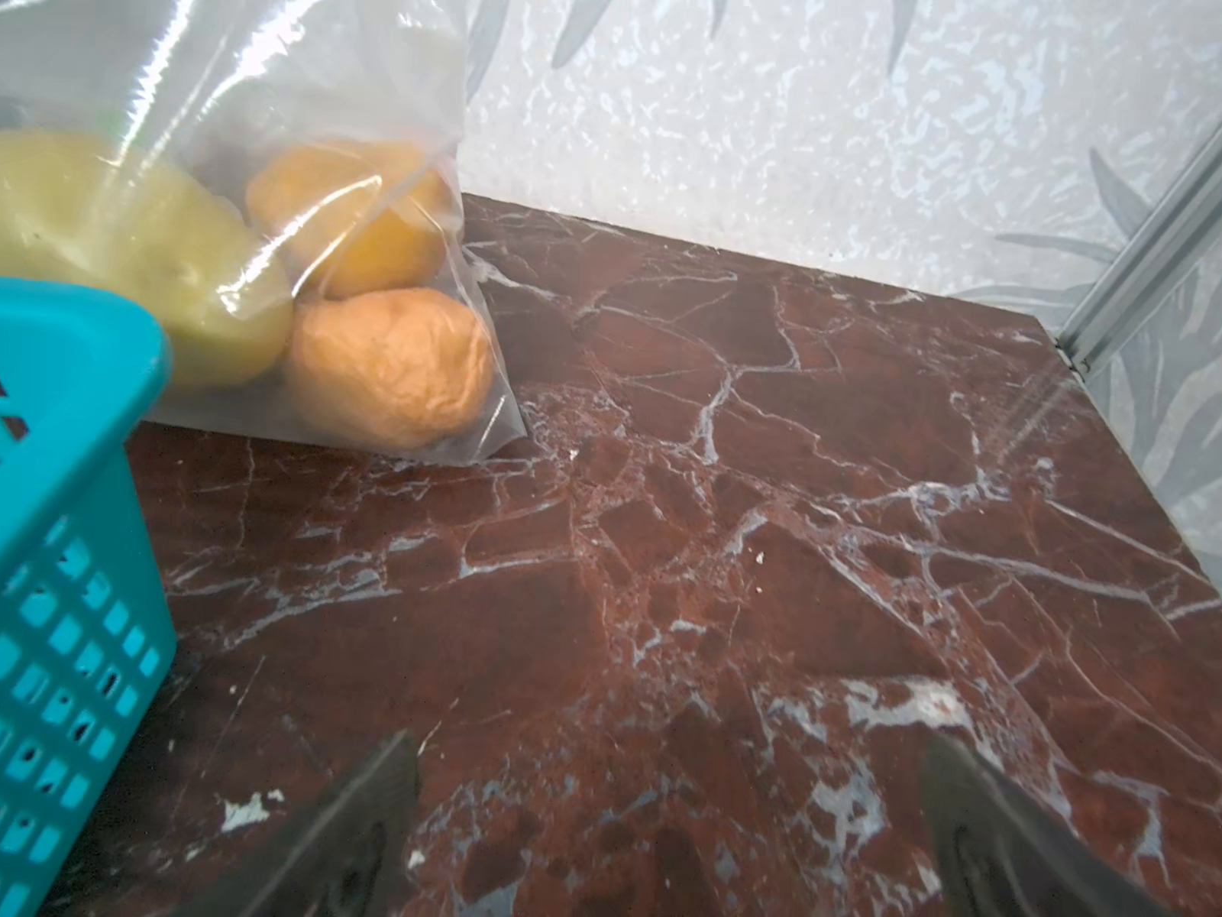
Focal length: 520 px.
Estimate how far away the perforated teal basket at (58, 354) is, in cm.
12.4
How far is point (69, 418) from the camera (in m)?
0.104
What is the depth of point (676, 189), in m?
0.425
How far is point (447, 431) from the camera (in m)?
0.224
